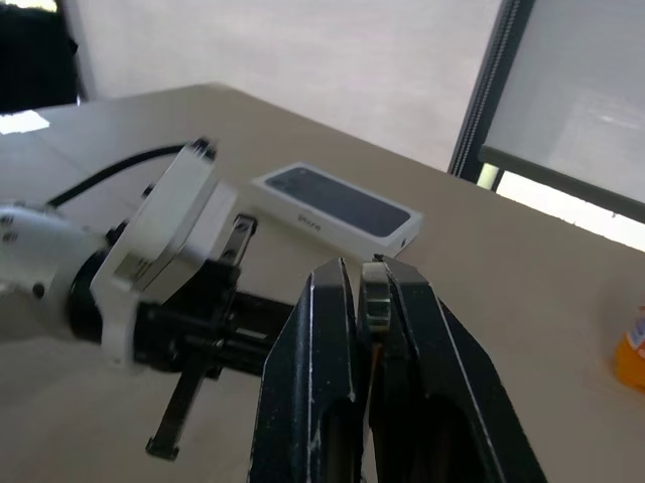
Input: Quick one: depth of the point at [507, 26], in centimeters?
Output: 64.5
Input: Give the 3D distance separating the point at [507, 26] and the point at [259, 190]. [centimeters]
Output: 51.8
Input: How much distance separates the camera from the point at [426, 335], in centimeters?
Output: 6.7
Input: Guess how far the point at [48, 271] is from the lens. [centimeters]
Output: 18.3
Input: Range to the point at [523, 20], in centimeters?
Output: 62.9
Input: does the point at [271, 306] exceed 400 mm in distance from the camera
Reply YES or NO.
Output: NO.
